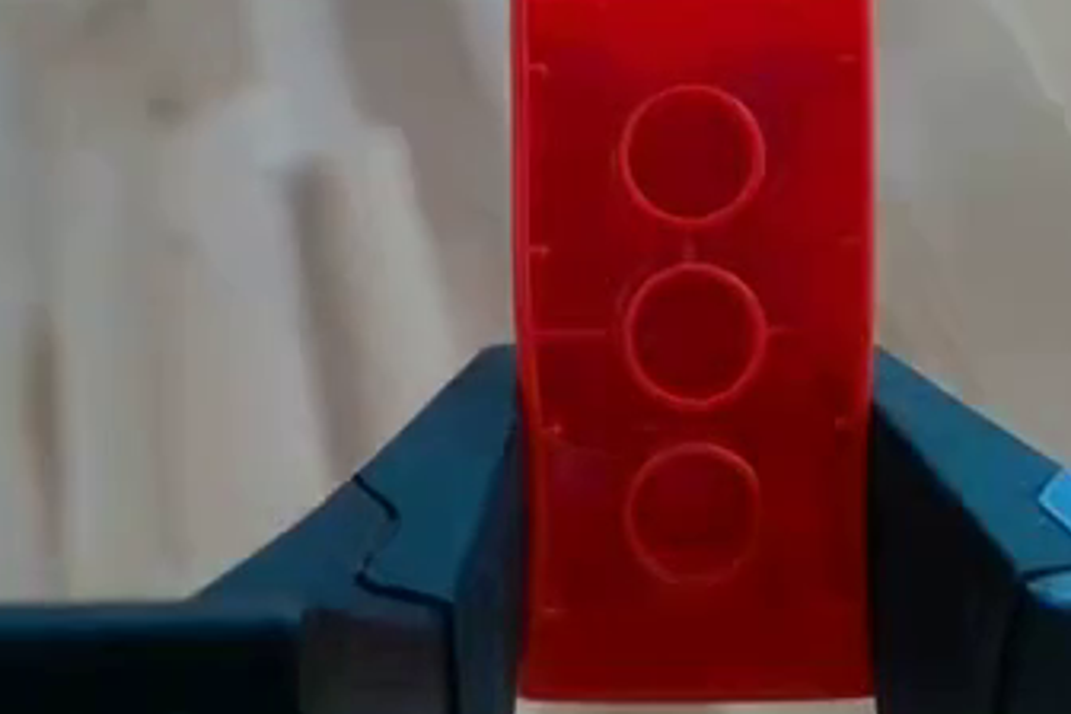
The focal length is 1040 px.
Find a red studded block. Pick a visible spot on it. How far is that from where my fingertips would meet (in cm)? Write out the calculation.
Where the fingertips would meet: at (674, 394), depth ≈ 10.9 cm
Red studded block: at (693, 81), depth ≈ 9.0 cm
Forward = object depth - fingertip depth = 9.0 - 10.9 = -1.9 cm
Right of the fingertips ≈ 0.0 cm
Down from the fingertips ≈ -3.0 cm
Distance = sqrt(forward^2 + right^2 + down^2) = sqrt((-1.9)^2 + 0.0^2 + (-3.0)^2) = 3.6 cm
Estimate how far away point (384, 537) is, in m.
0.07
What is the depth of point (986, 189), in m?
0.27
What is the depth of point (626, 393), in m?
0.09
